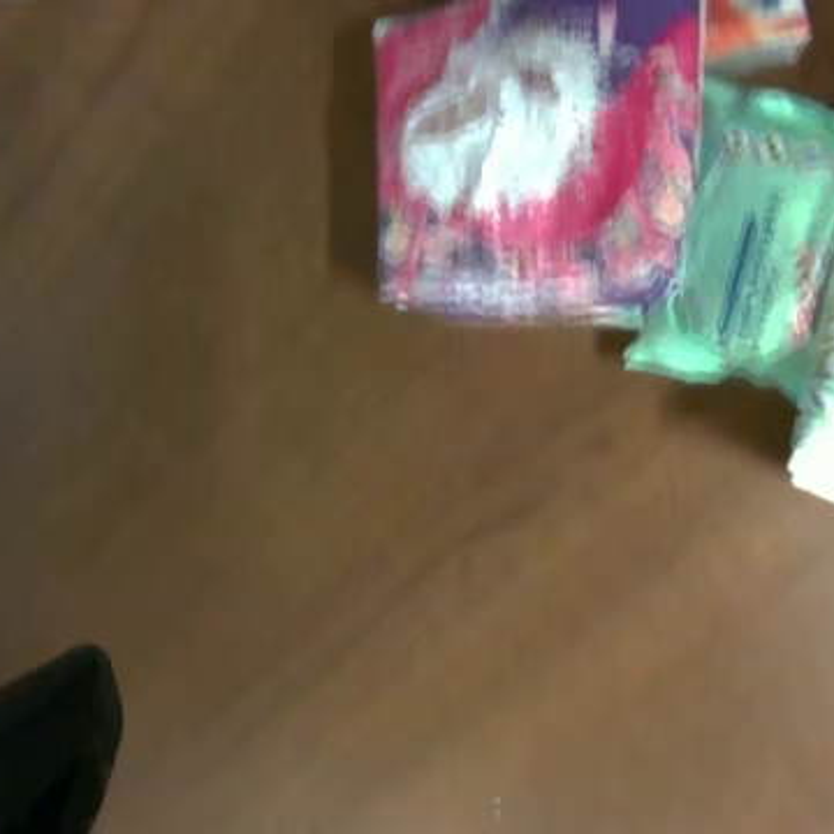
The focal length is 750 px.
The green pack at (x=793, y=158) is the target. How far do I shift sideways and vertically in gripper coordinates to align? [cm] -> right 12.6, up 4.0
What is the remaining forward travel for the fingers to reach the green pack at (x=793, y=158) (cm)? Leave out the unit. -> 24.4
